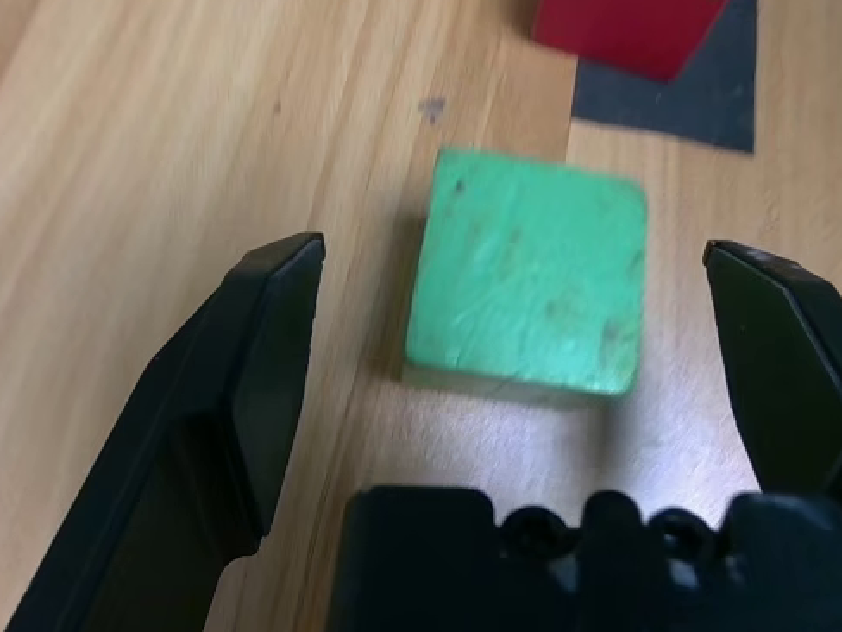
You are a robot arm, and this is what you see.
the green block located at [527, 268] aperture needed: 4 centimetres
the green block located at [527, 268] camera distance: 13 centimetres
